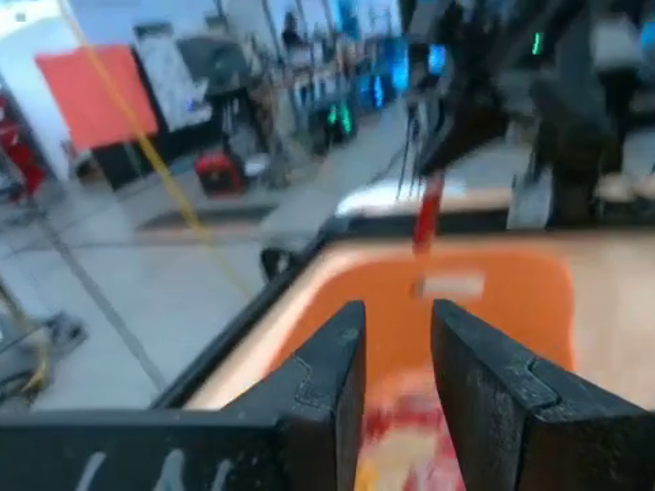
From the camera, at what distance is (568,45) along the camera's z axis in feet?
1.230

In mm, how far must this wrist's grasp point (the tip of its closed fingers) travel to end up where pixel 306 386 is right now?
49

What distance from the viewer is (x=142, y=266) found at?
3.294 m

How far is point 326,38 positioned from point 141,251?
2.968m

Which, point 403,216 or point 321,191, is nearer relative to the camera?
point 403,216

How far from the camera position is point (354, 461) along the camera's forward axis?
80 mm

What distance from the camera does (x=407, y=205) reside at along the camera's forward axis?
72.6 cm

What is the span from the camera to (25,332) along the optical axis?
256.5 centimetres

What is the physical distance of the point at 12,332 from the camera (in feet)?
8.372

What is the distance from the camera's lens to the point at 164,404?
44.0cm

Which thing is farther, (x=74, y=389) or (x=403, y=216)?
(x=74, y=389)

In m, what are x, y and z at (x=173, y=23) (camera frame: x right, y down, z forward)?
(-1.606, -2.335, 4.773)

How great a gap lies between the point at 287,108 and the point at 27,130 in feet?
9.383

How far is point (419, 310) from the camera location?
369 millimetres

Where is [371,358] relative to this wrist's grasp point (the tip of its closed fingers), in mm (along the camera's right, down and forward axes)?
(21, 78, 276)

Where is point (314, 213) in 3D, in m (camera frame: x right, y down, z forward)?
(-0.090, -0.239, 3.325)

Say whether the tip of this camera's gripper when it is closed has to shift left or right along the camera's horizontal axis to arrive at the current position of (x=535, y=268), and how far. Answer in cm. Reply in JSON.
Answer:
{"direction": "right", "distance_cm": 13.4}

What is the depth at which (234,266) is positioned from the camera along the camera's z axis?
9.349 ft

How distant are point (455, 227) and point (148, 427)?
1.989ft

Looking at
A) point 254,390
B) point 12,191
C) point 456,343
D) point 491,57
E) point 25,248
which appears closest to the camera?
point 254,390

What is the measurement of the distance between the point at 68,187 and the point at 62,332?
11.532 feet

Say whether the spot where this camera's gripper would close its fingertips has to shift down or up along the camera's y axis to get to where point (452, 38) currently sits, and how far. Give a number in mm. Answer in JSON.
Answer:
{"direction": "up", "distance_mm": 175}

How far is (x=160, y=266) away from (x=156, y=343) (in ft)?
3.456

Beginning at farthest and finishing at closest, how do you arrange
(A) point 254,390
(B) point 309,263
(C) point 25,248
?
(C) point 25,248, (B) point 309,263, (A) point 254,390

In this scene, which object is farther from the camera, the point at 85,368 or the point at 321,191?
the point at 321,191

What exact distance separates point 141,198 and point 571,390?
5.611 m

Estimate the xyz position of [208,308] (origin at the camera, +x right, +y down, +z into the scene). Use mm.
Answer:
(-637, 342, 2429)
